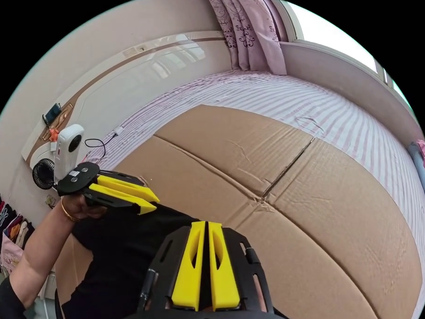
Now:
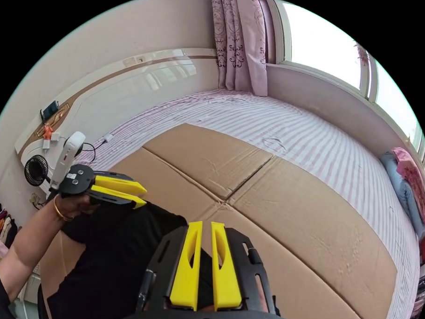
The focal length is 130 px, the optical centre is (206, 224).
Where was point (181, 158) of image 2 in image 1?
[199, 143]
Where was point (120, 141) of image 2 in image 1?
[131, 132]
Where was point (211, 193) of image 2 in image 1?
[243, 187]
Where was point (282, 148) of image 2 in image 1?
[319, 129]
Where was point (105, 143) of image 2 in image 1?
[115, 136]
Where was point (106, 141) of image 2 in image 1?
[116, 134]
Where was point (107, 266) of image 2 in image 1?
[118, 280]
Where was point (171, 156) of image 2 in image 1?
[188, 142]
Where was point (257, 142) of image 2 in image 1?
[290, 121]
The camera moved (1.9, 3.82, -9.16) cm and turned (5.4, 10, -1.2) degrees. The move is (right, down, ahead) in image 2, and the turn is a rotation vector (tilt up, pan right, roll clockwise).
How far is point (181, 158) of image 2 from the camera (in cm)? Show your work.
Same point in image 1: (199, 143)
Lens distortion: too large to triangulate
Estimated depth ≈ 48.4 cm
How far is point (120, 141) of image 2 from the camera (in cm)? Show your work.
Same point in image 1: (131, 132)
Lens distortion: too large to triangulate
Estimated depth ≈ 73.0 cm
